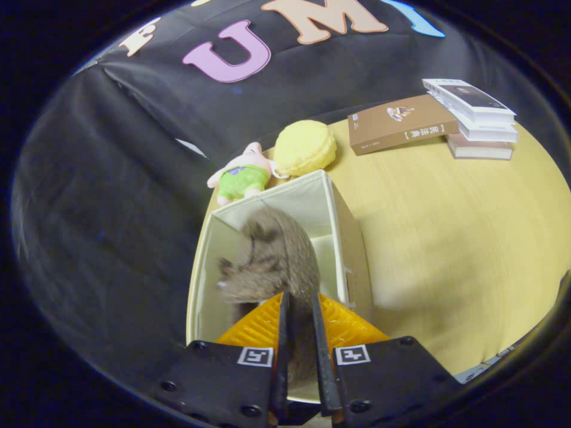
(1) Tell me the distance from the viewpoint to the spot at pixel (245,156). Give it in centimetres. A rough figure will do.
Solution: 53 centimetres.
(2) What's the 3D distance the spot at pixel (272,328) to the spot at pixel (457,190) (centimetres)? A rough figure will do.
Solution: 38 centimetres.
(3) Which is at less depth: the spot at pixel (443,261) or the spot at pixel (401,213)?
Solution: The spot at pixel (443,261).
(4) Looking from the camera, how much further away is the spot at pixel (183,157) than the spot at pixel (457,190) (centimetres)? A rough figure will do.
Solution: 51 centimetres.
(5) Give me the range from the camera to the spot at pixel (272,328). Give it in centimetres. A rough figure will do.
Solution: 9 centimetres.
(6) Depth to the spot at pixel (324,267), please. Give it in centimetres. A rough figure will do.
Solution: 31 centimetres.
